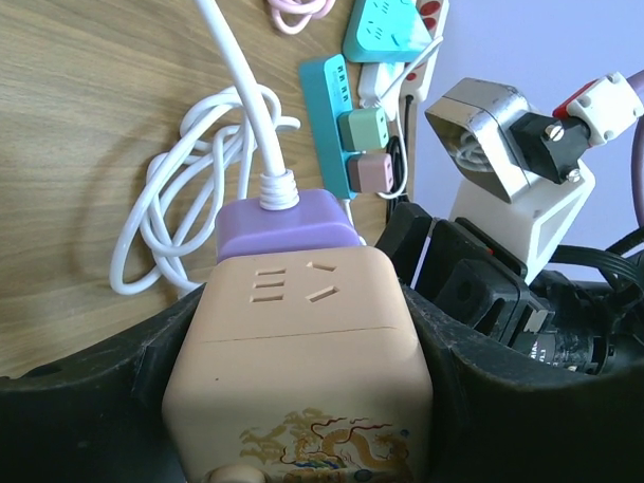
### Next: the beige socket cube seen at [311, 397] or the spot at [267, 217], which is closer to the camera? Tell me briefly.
The beige socket cube seen at [311, 397] is in front.

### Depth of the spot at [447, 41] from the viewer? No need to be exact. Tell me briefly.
Roughly 79 cm from the viewpoint.

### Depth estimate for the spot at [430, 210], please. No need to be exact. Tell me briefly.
83 cm or so.

